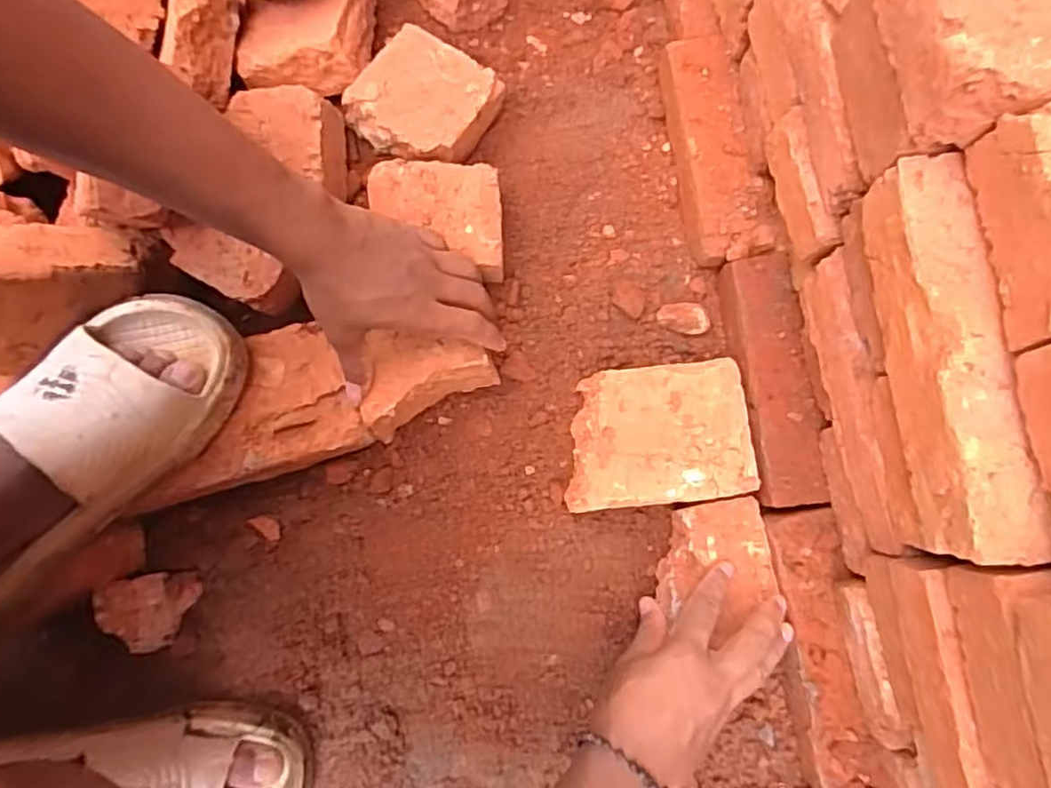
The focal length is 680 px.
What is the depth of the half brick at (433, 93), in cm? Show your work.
Edges: (361, 71), (475, 148)
True size ≈ 12.0 cm
Size in pixels = √((475 - 361)² + (148 - 71)²) = 138 px
Depth = focal length · true size / size in pixels = 680 · 12.0 / 138 = 59.1 cm
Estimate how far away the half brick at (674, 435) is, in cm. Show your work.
Edges: (571, 435), (752, 435)
True size ≈ 14.1 cm
Size in pixels = 752 - 571 = 181 px
Depth = focal length · true size / size in pixels = 680 · 14.1 / 181 = 53.0 cm
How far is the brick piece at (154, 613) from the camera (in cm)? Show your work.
Edges: (92, 597), (201, 596)
True size ≈ 8.0 cm
Size in pixels = √((201 - 92)² + (597 - 596)²) = 109 px
Depth = focal length · true size / size in pixels = 680 · 8.0 / 109 = 49.9 cm
